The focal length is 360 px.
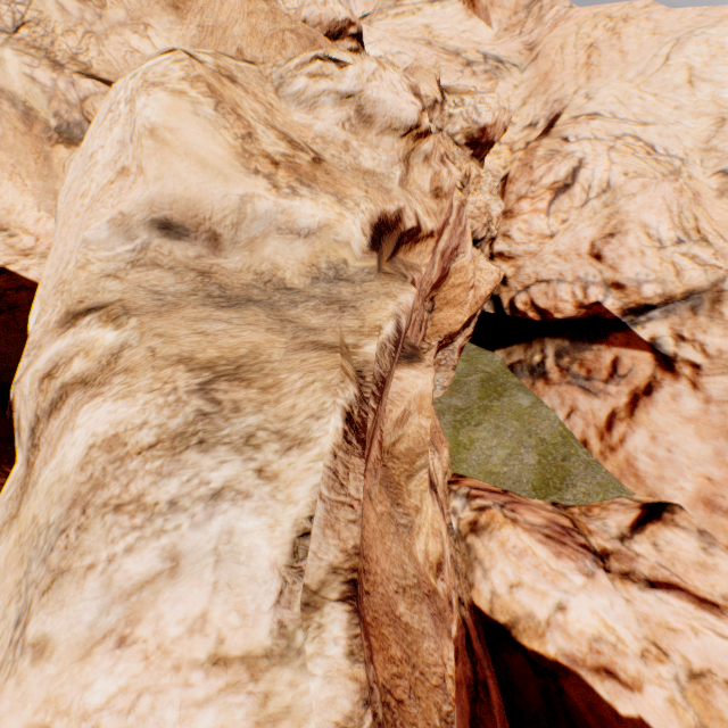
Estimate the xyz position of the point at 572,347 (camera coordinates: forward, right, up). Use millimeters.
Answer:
(14141, 8109, 641)

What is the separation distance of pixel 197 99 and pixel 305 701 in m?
5.37

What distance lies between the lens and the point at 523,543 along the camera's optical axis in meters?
9.31

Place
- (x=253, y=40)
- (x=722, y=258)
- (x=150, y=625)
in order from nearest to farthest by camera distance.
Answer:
(x=150, y=625)
(x=722, y=258)
(x=253, y=40)

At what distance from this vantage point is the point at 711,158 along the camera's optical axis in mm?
12484

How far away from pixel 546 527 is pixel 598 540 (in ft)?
5.15

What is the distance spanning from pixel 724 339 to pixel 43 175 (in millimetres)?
19385

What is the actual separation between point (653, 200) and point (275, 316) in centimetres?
1399

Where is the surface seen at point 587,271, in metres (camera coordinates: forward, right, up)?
(12.53, 7.69, 3.19)

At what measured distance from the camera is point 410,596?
3.19 meters

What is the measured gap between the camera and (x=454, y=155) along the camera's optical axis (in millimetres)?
12766

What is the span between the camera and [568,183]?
1292 cm

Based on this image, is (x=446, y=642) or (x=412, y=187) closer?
(x=446, y=642)

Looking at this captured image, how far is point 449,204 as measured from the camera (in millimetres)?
7793

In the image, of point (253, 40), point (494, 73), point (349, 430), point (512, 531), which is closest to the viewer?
point (349, 430)

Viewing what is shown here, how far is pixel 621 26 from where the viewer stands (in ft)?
58.6

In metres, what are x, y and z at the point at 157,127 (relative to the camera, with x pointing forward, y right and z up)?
(3.96, -2.25, 2.57)

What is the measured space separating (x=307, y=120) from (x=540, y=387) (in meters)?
13.6

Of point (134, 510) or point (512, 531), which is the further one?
point (512, 531)

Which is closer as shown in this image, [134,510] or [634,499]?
[134,510]

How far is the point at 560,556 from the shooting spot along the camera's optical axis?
9172mm

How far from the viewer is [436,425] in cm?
1214

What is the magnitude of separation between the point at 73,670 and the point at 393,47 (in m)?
25.2
